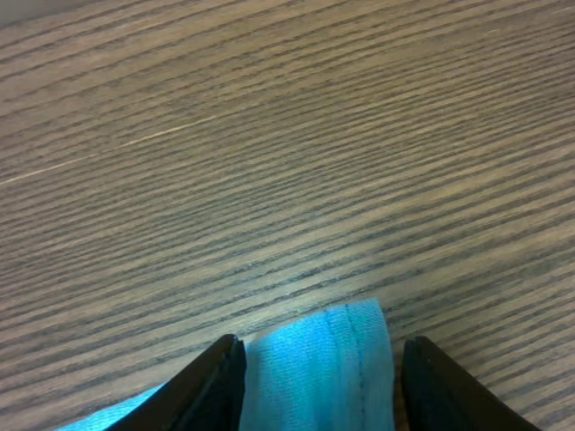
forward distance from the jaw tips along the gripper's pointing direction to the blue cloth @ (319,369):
0.5 centimetres
